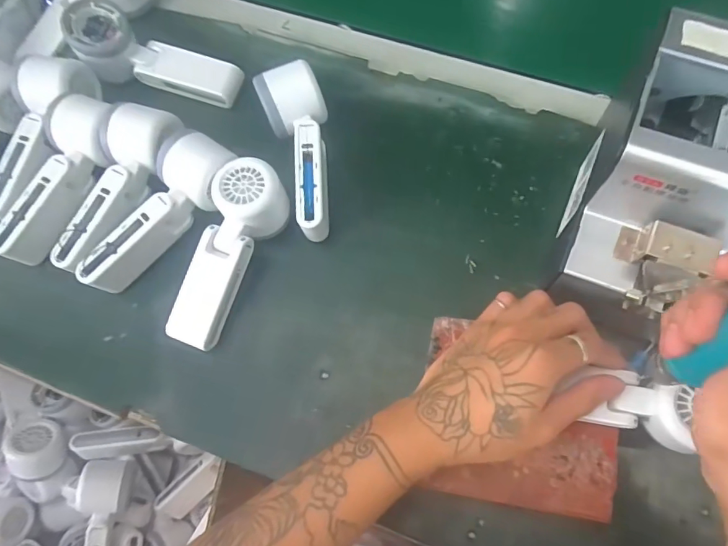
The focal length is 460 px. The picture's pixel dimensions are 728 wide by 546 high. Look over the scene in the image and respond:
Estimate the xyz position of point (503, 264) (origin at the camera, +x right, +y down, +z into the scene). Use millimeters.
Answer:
(127, -7, 413)

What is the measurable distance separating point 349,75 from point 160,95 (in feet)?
0.638

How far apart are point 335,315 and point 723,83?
13.02 inches

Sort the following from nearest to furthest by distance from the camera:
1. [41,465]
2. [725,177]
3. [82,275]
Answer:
[725,177]
[82,275]
[41,465]

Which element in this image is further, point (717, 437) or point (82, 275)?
point (82, 275)

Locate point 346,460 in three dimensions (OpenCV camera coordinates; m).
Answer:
(-0.011, 0.121, 0.290)

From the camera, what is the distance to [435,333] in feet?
1.170

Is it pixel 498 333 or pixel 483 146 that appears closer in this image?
pixel 498 333

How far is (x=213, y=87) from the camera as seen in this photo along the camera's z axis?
484 mm

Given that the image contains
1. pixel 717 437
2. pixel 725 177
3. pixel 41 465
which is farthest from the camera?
pixel 41 465

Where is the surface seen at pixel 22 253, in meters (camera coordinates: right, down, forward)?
(-0.301, -0.015, 0.438)

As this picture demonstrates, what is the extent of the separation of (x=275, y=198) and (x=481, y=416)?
0.836 ft

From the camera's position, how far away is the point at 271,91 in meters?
0.437

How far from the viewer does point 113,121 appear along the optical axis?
0.438 meters

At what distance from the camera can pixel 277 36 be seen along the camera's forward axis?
51.8 centimetres

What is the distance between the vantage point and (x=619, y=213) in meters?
0.331

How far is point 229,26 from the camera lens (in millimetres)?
518

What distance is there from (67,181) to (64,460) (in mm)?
351

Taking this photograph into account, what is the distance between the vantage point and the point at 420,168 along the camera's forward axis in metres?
0.458

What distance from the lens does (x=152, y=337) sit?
42.7 centimetres

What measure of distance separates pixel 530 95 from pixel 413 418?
34.2cm

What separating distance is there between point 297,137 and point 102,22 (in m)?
0.237

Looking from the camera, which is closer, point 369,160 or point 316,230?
point 316,230
